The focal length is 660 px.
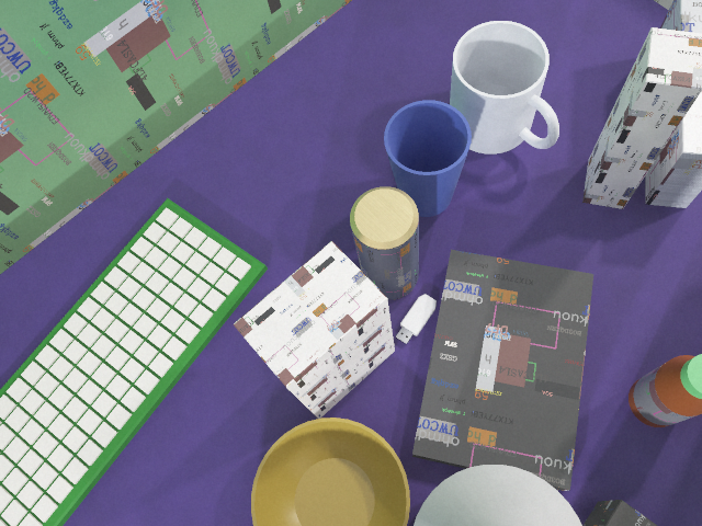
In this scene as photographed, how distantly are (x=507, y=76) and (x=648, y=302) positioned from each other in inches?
10.34

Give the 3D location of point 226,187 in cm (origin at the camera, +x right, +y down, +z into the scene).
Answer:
(-12.8, -7.7, 67.9)

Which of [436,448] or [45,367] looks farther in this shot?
[45,367]

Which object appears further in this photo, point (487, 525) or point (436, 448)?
point (436, 448)

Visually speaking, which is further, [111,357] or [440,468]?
[111,357]

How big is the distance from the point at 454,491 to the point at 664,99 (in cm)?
32.3

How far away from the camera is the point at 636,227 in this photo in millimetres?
621

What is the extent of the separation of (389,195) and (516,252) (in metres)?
0.176

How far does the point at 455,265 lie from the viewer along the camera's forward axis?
0.599m

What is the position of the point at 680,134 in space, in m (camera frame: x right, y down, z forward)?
(0.275, -0.108, 0.549)

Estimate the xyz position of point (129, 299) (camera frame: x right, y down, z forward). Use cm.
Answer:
(-21.1, 3.5, 62.9)

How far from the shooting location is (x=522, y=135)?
0.639 m

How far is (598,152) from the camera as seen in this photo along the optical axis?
599 mm

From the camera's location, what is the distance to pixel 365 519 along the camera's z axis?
0.548 m

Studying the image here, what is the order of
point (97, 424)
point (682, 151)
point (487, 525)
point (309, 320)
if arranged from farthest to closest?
point (97, 424), point (682, 151), point (309, 320), point (487, 525)

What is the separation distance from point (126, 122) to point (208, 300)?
0.274 meters

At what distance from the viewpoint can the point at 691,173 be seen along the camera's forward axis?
1.854ft

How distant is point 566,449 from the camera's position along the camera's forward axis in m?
0.533

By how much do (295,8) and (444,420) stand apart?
546 millimetres

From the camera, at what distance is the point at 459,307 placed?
23.00 inches

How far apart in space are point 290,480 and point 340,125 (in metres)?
0.358

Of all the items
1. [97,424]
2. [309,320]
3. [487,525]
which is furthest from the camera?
[97,424]

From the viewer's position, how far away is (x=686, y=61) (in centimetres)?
46.0
